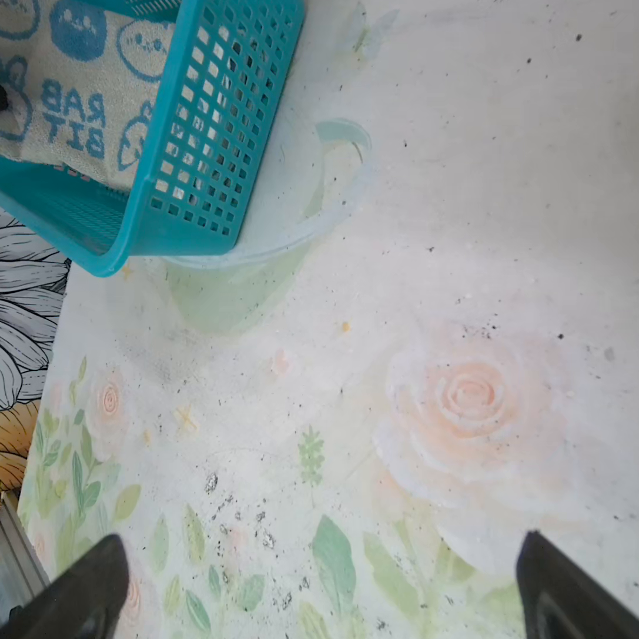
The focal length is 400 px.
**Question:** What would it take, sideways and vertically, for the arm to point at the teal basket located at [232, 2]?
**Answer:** 2.0 inches left, 5.7 inches up

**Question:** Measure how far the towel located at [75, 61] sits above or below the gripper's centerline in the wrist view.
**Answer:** 5.0 inches up

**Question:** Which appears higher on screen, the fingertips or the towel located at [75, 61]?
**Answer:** the towel located at [75, 61]

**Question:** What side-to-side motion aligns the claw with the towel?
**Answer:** 7.7 inches left

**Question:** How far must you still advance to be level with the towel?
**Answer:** 12.6 inches

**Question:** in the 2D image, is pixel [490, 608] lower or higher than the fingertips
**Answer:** lower

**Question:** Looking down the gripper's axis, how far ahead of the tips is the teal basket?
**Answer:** 9.2 inches

